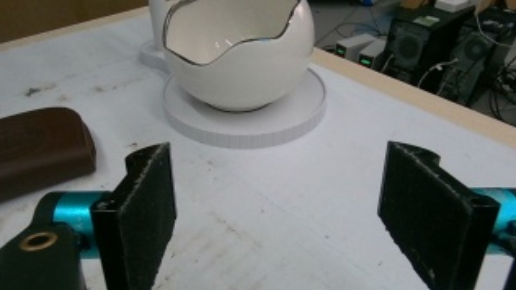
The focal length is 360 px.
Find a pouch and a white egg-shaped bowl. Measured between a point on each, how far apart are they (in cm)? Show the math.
Pouch: pixel (17, 153), depth ≈ 26.7 cm
White egg-shaped bowl: pixel (250, 70), depth ≈ 27.7 cm
Offset in the image plane ≈ 18.9 cm
Depth offset = 27.7 - 26.7 = 1.0 cm
Total distance = √(offset in the image plane² + depth offset²) = √(18.9² + 1.0²) = 18.9 cm
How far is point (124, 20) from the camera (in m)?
0.554
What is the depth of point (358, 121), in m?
0.344
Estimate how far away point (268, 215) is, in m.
0.257
